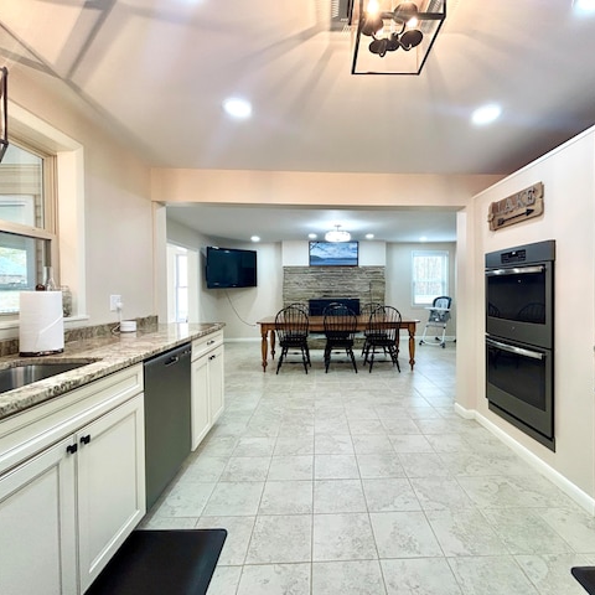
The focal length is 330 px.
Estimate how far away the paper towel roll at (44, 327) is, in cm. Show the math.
Edge pixels: (41, 290), (41, 355)
Actual size ≈ 30.0 cm
Apparent size = 355 − 290 = 65 px
Distance from the camera = focal length × actual size ÷ apparent size = 330 × 30.0 ÷ 65 = 152.3 cm
